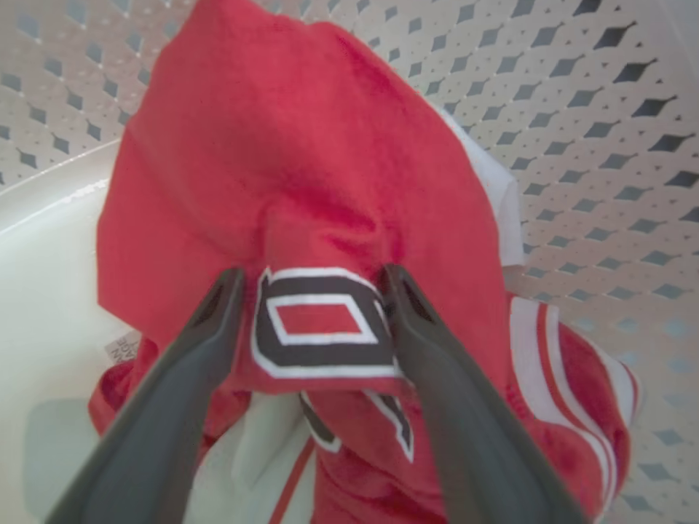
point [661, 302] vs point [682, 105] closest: point [682, 105]
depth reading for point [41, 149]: 11.7 centimetres
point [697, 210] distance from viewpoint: 11.1 centimetres
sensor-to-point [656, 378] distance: 12.9 centimetres
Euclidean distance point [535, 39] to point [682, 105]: 4.7 centimetres
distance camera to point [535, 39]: 11.8 centimetres
